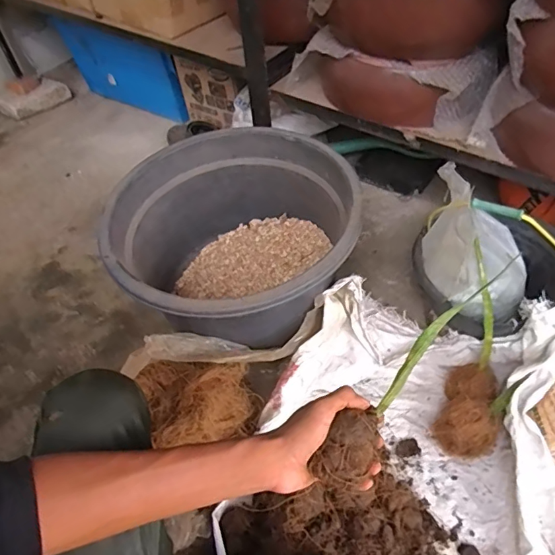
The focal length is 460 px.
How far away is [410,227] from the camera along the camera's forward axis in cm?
116.1

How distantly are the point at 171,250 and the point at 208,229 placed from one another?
0.384ft

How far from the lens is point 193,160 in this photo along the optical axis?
1032 mm

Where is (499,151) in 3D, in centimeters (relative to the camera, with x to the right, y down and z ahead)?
(40.8, -23.2, 84.9)

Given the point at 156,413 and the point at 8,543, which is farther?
the point at 156,413

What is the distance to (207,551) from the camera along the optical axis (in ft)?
2.579

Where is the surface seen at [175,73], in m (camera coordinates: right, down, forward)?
(-0.313, -0.625, 1.414)

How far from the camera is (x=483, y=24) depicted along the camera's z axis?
29.64 inches

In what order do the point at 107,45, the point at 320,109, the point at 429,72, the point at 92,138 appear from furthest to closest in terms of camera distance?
the point at 92,138
the point at 107,45
the point at 320,109
the point at 429,72

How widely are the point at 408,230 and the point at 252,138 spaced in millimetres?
449

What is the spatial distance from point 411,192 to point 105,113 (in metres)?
1.093

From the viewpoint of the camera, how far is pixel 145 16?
46.79 inches

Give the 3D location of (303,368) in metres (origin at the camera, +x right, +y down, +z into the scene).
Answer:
(0.049, 0.171, 0.867)

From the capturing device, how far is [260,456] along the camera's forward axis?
427mm

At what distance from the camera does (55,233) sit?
1331 mm

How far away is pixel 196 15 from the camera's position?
1.145 metres

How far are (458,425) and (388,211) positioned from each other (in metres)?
0.603

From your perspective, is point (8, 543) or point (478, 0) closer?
point (8, 543)

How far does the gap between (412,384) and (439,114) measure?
1.712 feet

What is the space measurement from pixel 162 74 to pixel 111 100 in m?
0.363

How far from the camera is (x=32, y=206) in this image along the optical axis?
1.401m

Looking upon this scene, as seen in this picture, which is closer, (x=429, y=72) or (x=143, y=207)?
(x=429, y=72)

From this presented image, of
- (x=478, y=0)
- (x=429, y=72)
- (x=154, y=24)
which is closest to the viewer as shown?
(x=478, y=0)
